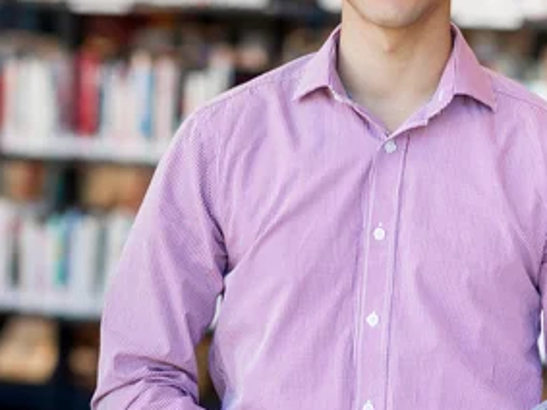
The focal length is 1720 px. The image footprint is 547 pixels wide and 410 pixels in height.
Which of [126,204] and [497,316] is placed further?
[126,204]

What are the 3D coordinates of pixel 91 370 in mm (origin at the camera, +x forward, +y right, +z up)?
(5726, -604, -549)

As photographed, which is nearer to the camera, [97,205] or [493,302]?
[493,302]

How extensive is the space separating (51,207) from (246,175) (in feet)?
11.8

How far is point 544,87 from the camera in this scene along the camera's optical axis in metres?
4.80

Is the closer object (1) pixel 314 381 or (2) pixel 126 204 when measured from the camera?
(1) pixel 314 381

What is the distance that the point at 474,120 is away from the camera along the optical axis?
1.85 m

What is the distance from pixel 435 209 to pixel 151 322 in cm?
33

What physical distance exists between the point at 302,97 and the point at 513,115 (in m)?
0.23

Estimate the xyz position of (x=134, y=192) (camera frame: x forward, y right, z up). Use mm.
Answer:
(5933, -481, 43)

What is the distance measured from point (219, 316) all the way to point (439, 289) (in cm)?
27

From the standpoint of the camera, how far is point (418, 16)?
71.2 inches

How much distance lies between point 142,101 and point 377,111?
10.8 ft

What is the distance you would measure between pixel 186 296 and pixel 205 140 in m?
0.17

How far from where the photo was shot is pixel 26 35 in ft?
19.8

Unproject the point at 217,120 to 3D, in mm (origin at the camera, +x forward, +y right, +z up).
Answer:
(1888, -62, 92)

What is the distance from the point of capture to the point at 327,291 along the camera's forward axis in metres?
1.83

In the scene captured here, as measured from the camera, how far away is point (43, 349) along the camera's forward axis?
5.85 m

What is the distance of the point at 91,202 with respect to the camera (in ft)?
20.9

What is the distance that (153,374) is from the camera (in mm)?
1876

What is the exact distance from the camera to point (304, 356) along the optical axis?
71.8 inches
